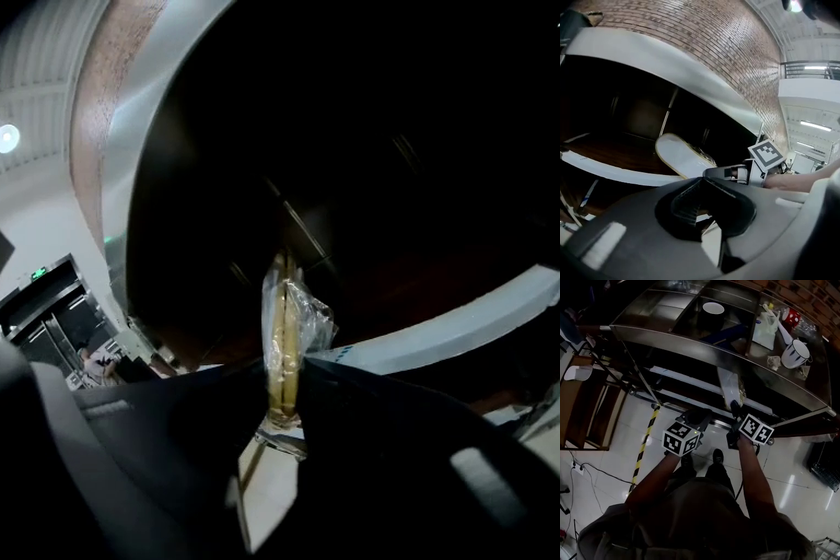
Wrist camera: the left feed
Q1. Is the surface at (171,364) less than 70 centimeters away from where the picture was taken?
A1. yes

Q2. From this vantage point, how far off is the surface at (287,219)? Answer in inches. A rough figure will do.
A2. 20 inches

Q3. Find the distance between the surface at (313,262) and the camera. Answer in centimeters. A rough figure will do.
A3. 53 centimeters

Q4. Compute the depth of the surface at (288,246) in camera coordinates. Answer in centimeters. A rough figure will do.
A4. 55 centimeters

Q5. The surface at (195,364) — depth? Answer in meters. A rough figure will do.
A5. 0.45 meters

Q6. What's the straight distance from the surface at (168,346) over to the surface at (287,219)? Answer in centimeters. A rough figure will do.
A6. 52 centimeters

